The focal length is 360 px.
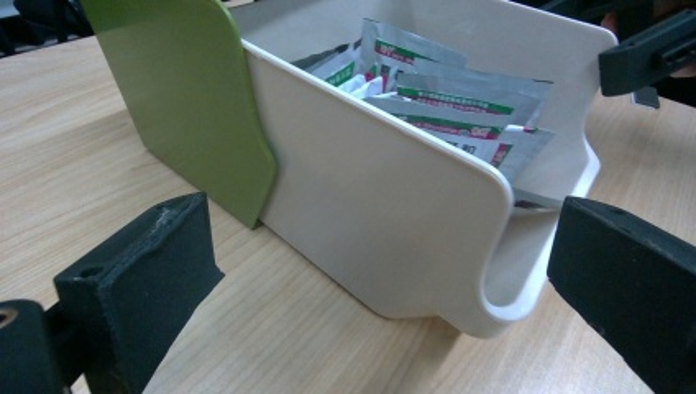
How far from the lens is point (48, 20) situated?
84.5 centimetres

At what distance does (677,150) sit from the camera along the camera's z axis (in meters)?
0.294

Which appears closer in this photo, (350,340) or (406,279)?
(406,279)

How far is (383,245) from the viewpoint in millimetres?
140

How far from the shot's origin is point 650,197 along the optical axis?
0.252 m

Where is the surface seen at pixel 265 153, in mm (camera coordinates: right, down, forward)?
(-36, -19, 155)

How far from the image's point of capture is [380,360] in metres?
0.165

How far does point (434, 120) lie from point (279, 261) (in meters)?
0.112

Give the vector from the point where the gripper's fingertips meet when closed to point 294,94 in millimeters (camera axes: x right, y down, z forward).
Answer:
(-28, -43, 11)

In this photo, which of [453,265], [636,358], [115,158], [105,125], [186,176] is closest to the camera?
[636,358]

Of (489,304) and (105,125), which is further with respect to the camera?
(105,125)

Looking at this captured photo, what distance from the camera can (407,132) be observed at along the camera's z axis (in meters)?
0.102

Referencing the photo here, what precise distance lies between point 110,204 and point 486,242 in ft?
0.741

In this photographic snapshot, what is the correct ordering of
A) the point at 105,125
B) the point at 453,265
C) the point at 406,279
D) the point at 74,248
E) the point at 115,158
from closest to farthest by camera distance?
the point at 453,265 → the point at 406,279 → the point at 74,248 → the point at 115,158 → the point at 105,125

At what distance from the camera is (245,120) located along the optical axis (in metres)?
0.150

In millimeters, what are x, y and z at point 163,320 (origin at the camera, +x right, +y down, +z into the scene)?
(-37, 25, 71)

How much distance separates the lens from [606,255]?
6.8cm

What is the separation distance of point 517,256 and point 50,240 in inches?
9.85

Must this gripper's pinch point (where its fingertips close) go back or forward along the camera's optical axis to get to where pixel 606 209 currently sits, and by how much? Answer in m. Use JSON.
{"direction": "back", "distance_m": 0.042}

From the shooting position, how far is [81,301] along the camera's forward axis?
57 millimetres

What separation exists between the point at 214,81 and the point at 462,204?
0.112 metres

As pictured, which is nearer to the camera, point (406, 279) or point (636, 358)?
point (636, 358)

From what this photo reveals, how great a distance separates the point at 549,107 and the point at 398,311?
0.135m

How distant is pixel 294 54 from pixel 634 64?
160mm

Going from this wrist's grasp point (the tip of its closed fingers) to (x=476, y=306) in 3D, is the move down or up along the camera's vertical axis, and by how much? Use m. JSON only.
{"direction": "down", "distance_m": 0.030}

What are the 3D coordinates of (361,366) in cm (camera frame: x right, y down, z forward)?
(0.6, 7.8, 16.3)

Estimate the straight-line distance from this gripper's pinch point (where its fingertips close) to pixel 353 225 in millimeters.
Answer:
34
